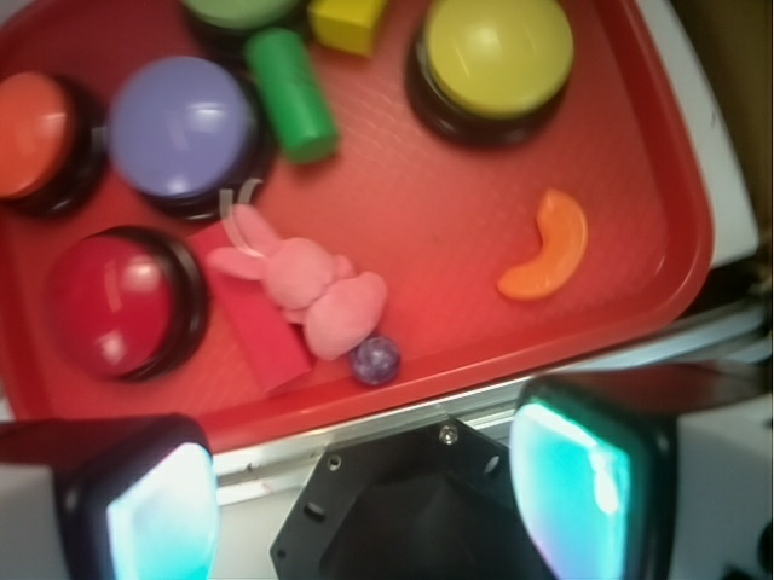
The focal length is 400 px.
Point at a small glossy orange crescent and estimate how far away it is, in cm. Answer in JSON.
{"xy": [547, 248], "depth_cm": 20.7}
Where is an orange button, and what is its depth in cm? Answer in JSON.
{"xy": [30, 135], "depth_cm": 18.6}
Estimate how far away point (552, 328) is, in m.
0.210
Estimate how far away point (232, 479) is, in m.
0.212
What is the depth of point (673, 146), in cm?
20.0
